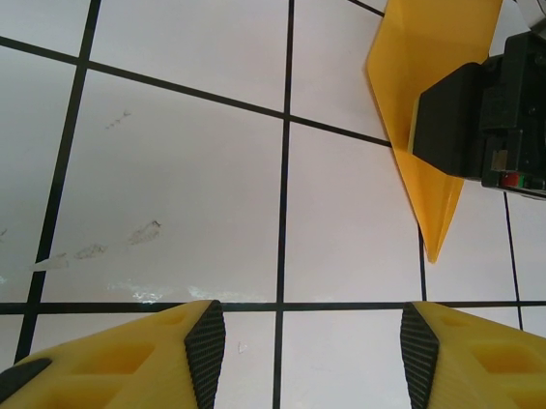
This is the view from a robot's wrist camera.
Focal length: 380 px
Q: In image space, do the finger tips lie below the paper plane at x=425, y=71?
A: yes
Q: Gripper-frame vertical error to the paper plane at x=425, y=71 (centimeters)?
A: 2.3 centimeters up
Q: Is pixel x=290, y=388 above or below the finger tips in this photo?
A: below
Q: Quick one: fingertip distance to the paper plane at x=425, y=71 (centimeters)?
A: 21.2 centimeters
